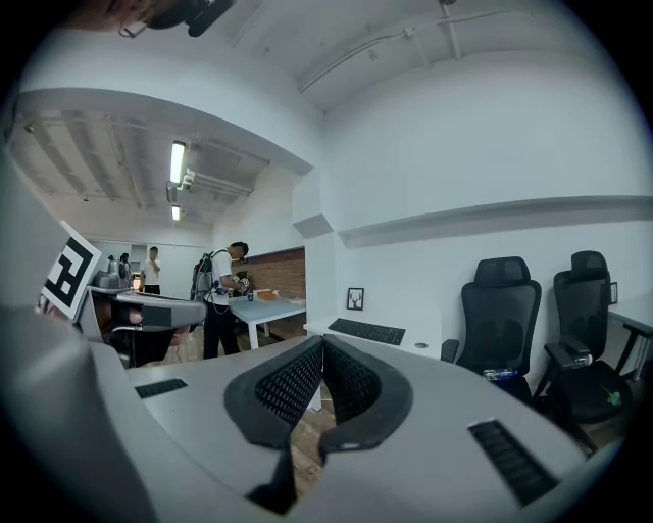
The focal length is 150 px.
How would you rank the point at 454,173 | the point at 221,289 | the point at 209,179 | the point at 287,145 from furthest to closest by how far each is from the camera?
1. the point at 209,179
2. the point at 221,289
3. the point at 287,145
4. the point at 454,173

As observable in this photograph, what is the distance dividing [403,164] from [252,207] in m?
2.717

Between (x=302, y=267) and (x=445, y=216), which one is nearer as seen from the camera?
(x=445, y=216)

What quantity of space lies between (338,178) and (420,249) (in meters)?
1.003

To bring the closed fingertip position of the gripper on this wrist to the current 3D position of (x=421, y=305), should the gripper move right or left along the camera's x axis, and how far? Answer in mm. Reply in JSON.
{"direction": "right", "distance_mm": 740}

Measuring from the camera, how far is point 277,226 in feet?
7.042

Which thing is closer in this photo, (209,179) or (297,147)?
(297,147)

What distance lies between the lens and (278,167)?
2.334 meters

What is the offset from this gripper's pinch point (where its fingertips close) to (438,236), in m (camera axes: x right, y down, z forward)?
(0.846, -0.214, 0.883)

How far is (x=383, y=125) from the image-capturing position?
1.101 meters

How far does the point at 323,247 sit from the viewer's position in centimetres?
146.8

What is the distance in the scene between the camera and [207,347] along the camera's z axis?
1347 mm

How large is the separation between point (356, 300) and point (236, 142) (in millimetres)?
1710

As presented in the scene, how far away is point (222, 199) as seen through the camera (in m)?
3.559

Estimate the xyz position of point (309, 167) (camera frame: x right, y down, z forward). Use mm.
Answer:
(-151, -900, 1390)

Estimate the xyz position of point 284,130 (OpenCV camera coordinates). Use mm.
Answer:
(-366, -1147, 1125)

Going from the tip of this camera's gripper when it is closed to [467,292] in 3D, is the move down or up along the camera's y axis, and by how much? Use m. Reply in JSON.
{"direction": "down", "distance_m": 0.170}

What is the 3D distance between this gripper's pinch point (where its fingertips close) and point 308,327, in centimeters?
96.4

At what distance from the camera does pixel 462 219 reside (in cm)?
87.3

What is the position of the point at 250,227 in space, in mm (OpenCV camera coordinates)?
(-1438, -597, 2780)

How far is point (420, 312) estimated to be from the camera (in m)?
1.029

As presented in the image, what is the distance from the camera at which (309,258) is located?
5.211ft

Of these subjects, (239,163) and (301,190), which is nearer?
(301,190)

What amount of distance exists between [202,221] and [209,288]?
4.694 meters

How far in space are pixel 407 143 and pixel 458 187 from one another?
0.542m

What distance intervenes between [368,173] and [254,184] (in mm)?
2614

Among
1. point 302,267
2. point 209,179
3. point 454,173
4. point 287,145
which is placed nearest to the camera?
point 454,173
